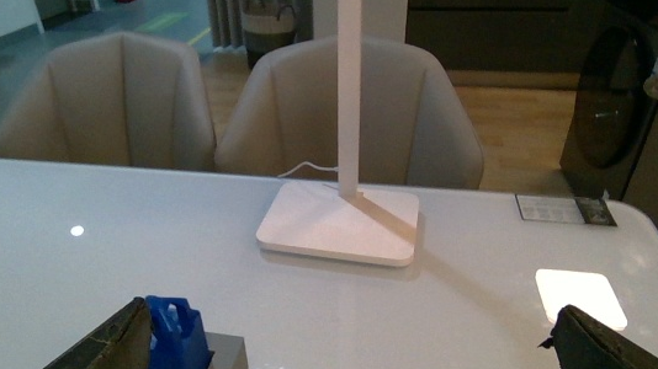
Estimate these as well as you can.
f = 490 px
how far ahead of the gripper tips is the small deep-blue plastic block along its axis
A: 0.036 meters
B: 0.078 meters
C: 0.171 meters
C
Alignment to the small deep-blue plastic block, two components please: lateral and vertical.
A: 0.100 meters to the right and 0.191 meters down
B: 0.100 meters to the left and 0.191 meters up
C: 0.100 meters to the right and 0.191 meters up
D: 0.100 meters to the left and 0.191 meters down
D
